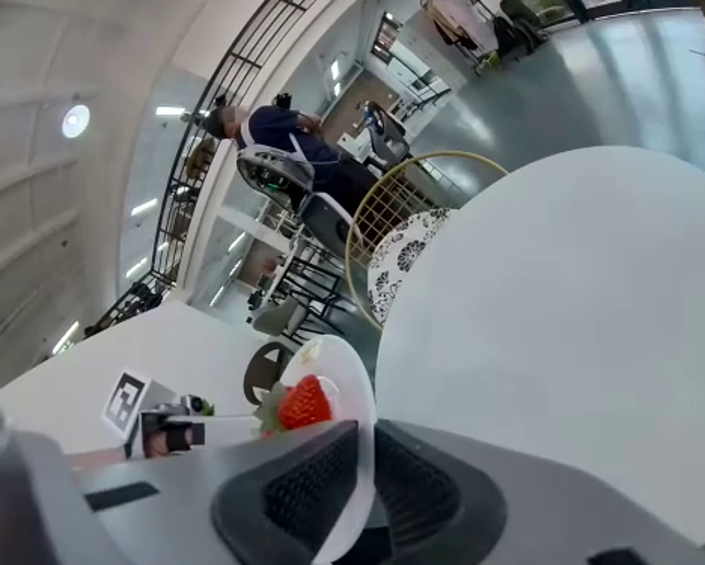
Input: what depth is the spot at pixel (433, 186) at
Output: 2.17 m
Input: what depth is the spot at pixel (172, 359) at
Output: 2.46 m
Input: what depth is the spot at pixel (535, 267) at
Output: 0.22 m
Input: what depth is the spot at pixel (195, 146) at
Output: 3.94 m
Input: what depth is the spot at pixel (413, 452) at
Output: 0.07 m
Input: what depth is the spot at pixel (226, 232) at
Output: 4.87 m
